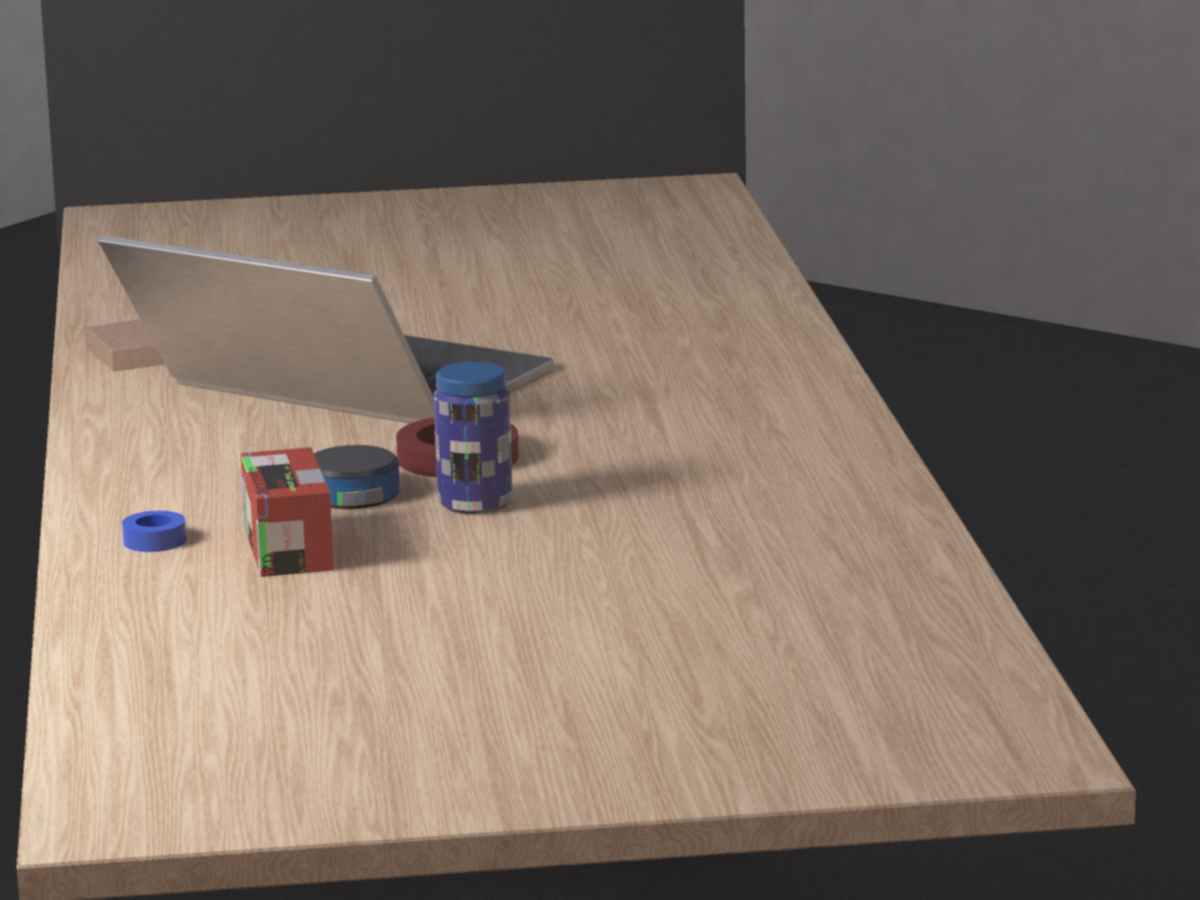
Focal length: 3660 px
Width of the can please. [metres] Answer in JSON.
=> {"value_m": 0.07}
Longest visible extent of the jar (metres)? Answer in JSON.
=> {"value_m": 0.13}
Set the gripper width for the jar: how wide is it (metres)? Answer in JSON.
=> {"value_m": 0.06}
What's the spatial distance between the can at [359, 475] and the laptop at [290, 332] (metres)? Answer in JSON.
=> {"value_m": 0.26}
